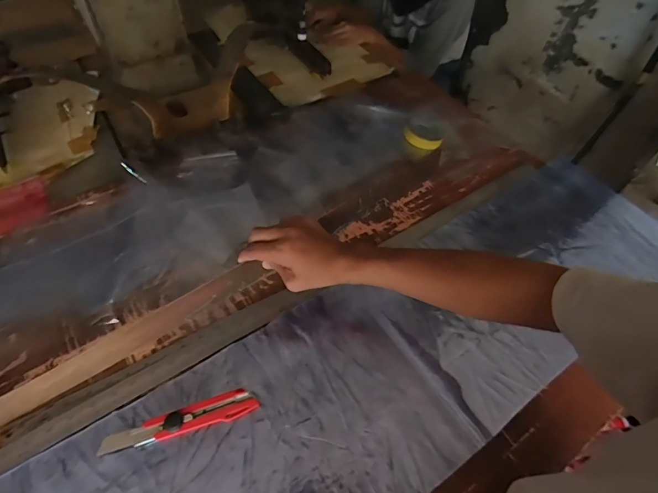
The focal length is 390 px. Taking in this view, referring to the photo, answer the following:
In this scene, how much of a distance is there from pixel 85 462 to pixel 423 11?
4.366 feet

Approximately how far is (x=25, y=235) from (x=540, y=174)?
38.63 inches

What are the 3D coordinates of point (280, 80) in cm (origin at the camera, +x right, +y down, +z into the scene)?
(-12.6, -42.7, 101.2)

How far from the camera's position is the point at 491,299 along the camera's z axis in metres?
0.428

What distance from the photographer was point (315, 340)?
1.860 ft

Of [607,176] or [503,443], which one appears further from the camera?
[607,176]

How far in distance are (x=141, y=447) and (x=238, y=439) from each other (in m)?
0.113

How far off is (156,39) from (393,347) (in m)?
0.865

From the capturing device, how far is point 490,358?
574mm

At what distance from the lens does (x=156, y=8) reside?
864mm

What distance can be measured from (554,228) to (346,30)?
2.626ft

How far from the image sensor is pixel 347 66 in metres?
1.039

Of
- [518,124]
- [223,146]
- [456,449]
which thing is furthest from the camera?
[518,124]

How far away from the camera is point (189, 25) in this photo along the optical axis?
3.905 feet

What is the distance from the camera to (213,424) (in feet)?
1.610

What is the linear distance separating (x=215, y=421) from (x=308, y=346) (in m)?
0.153

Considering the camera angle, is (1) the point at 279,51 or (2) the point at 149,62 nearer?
(2) the point at 149,62

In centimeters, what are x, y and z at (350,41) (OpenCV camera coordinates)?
(6.3, -60.9, 116.9)

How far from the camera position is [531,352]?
1.922 feet

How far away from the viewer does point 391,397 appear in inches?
20.65

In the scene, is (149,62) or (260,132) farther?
(149,62)

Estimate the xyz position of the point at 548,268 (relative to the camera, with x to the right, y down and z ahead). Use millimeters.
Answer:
(231, 24, 414)

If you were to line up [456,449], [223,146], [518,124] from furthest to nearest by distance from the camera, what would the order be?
[518,124] → [223,146] → [456,449]
